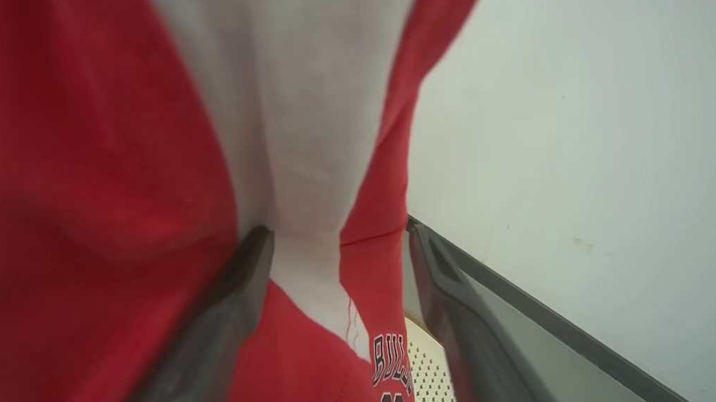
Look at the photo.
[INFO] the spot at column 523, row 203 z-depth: 26 in
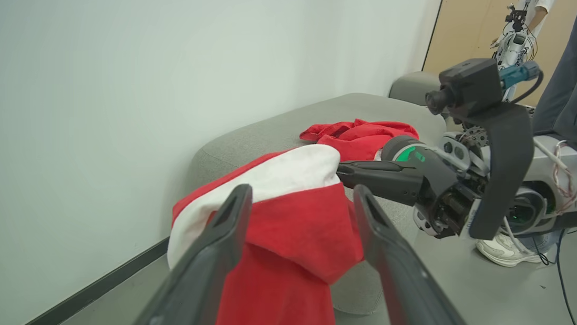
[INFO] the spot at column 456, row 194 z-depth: 7 in
